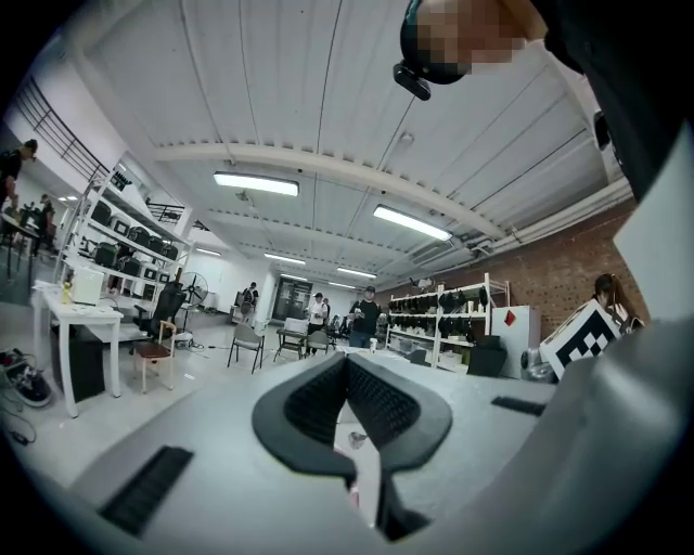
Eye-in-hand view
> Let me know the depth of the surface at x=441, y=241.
265.8 centimetres
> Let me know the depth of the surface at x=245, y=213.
308.1 centimetres
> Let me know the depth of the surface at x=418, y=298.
345.4 centimetres
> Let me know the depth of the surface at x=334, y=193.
231.8 centimetres
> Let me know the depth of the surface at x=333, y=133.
136.1 centimetres
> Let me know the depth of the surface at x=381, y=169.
174.3 centimetres
